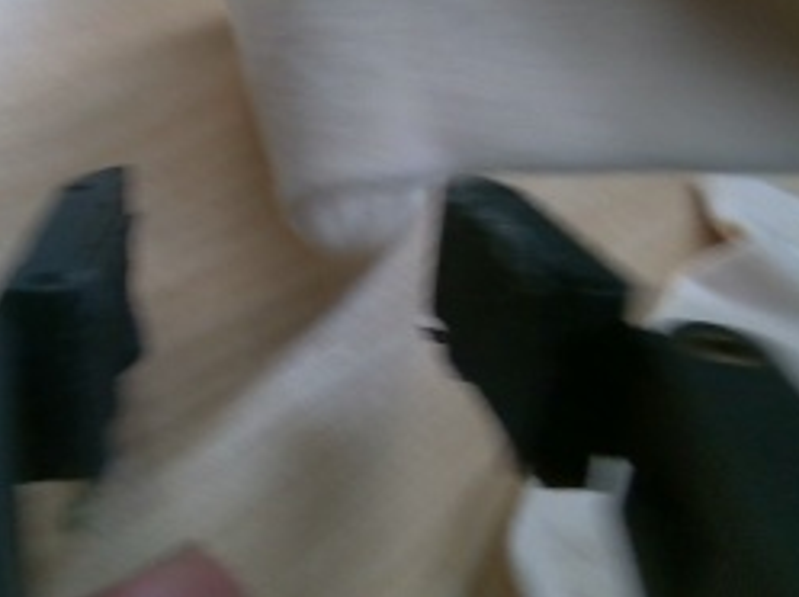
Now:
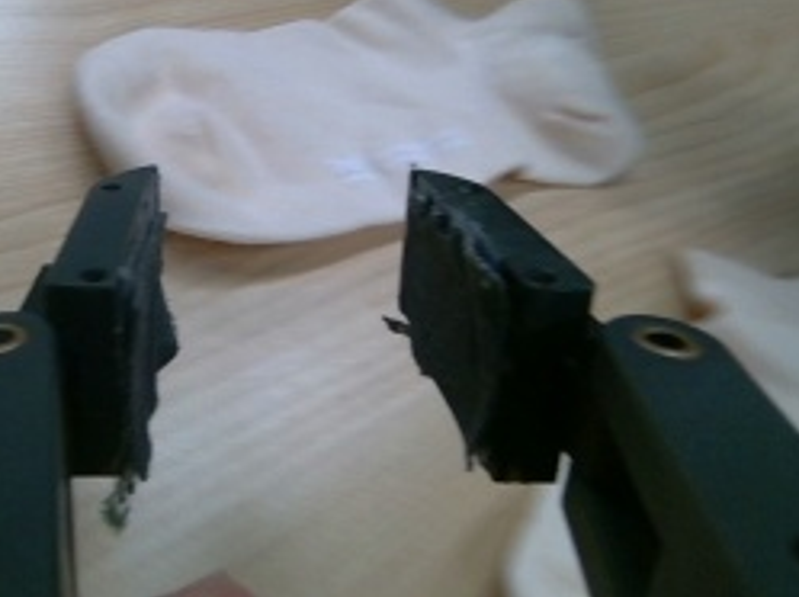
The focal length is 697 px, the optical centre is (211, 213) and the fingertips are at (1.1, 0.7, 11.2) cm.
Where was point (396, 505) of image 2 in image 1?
[386, 472]
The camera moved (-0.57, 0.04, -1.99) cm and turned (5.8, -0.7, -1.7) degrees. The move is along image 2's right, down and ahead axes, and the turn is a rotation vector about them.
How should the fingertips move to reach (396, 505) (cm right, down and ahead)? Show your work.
In image 1: (386, 472)
Lens distortion: small
Corrected for the turn = (386, 472) rotated by (-5.8, 0.7, 1.7) degrees = (394, 562)
Shift in y = 562 - 505 = 57 px
Pixels from centre = 562 - 213 = 349 px
Depth = (focal length * move down - pixels from centre * move ahead) / shift = (697 * 0.04 - 349 * (-1.99)) / 57 = (27.88 - (-694.51)) / 57 = 722.39 / 57 = 12.7 cm
Right of the camera = (x - centre x) * depth / focal length = (396 - 211) * 12.7 / 697 = 3.4 cm
Down from the camera = (y - centre y) * depth / focal length = (505 - 213) * 12.7 / 697 = 5.3 cm
Offset = (right, down, depth) - fingertips = (3.4, 5.3, 12.7) - (1.1, 0.7, 11.2) = (2.3, 4.6, 1.5) cm
Would the fingertips close on that exact spot? no
